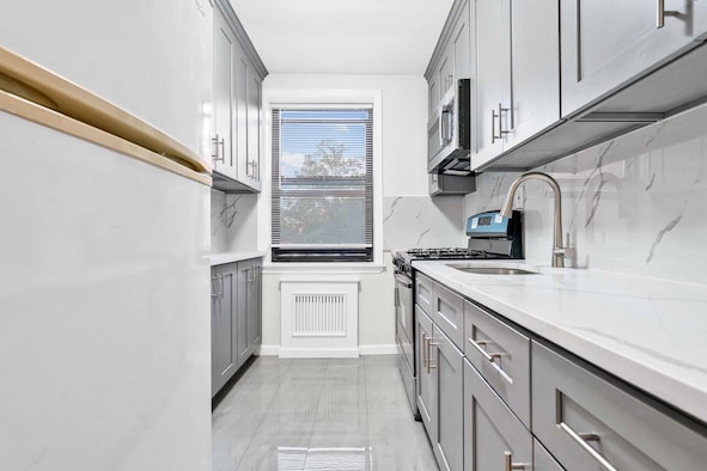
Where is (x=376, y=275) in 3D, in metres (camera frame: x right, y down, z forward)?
(0.21, 0.37, 3.53)

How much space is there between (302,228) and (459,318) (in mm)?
2566

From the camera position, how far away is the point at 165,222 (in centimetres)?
65

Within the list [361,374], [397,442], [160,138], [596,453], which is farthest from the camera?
[361,374]

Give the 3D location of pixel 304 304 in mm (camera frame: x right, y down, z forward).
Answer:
(-432, 611, 3441)

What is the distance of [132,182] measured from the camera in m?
0.54

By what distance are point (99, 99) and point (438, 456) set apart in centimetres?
168

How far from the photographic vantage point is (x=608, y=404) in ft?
1.68

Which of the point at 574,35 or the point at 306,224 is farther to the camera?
the point at 306,224

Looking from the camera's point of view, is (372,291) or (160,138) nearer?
(160,138)

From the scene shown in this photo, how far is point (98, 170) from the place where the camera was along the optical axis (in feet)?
1.54

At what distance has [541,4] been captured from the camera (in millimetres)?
1299

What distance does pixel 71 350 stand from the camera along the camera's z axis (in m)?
0.43

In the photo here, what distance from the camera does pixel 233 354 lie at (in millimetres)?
2713

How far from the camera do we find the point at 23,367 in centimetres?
37

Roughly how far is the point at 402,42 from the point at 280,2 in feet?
3.22

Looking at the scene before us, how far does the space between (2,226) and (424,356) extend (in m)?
1.86

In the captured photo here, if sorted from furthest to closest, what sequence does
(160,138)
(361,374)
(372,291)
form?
(372,291)
(361,374)
(160,138)

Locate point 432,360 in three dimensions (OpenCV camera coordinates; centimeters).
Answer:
(35, 55, 170)

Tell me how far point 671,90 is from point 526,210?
50.3 inches

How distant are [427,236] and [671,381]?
3.18 meters

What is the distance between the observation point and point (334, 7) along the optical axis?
2531 mm
